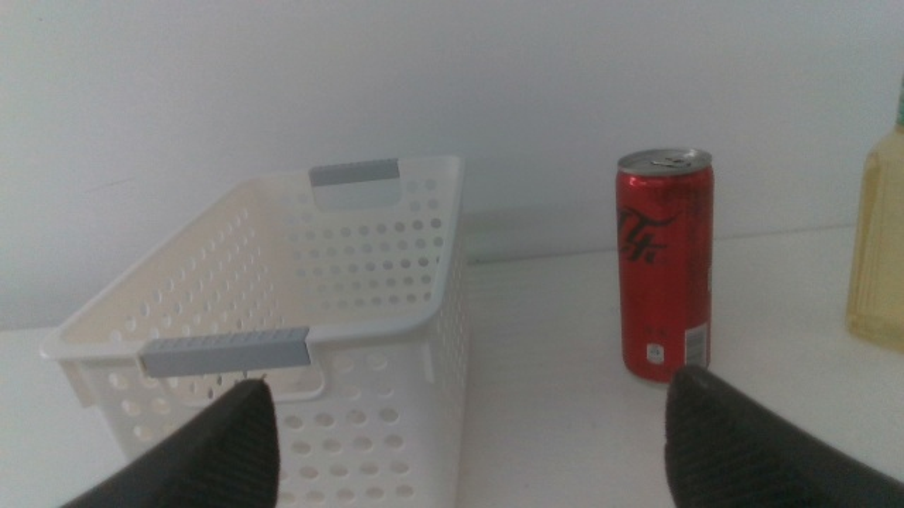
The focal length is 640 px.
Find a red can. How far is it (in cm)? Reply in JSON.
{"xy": [664, 181], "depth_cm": 36.3}
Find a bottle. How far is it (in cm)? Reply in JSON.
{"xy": [877, 270], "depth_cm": 42.5}
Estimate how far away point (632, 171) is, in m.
0.374
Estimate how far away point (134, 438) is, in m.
0.306
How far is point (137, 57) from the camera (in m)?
0.566
